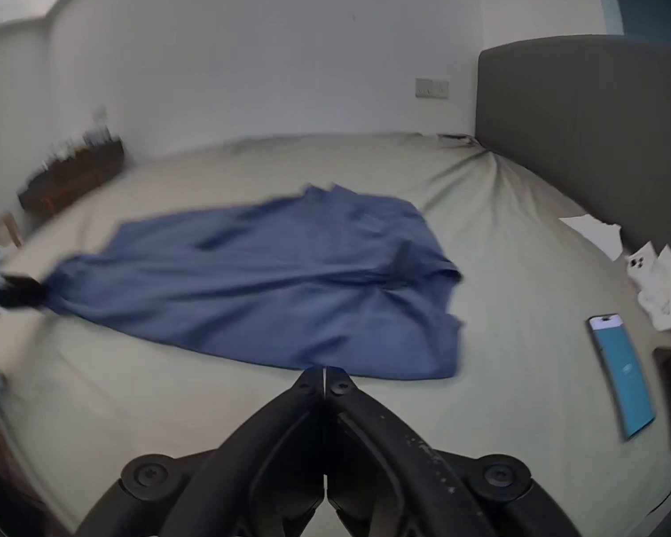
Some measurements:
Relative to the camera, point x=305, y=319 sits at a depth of 0.246 m.
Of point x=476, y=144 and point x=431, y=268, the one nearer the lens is point x=431, y=268.
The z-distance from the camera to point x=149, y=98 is 1.025 m.
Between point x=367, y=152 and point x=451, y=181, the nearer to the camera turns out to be point x=451, y=181.
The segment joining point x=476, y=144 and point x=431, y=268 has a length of 1.051 m.
